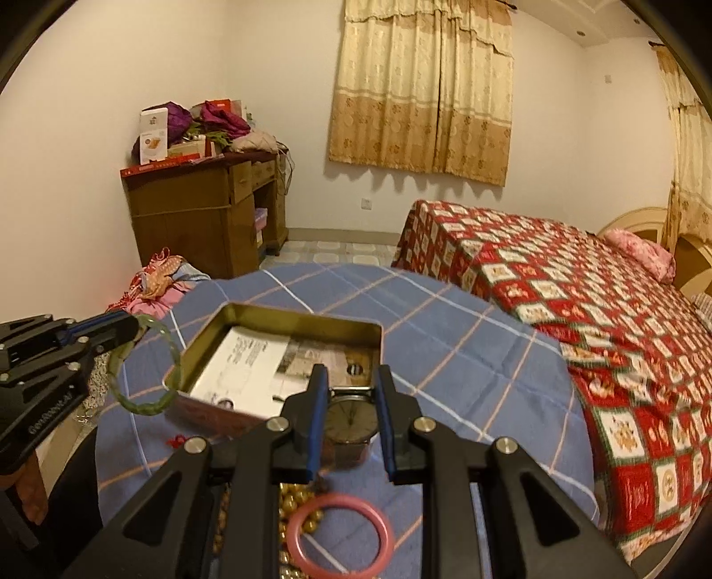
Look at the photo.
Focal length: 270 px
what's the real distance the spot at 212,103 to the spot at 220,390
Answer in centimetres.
approx. 170.8 cm
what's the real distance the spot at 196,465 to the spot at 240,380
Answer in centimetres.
approx. 24.0 cm
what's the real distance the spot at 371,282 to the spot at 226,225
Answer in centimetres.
approx. 85.9 cm
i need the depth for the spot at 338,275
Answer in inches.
approx. 18.8 in
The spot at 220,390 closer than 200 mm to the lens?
no
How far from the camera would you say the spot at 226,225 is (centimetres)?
approx. 105.1 cm
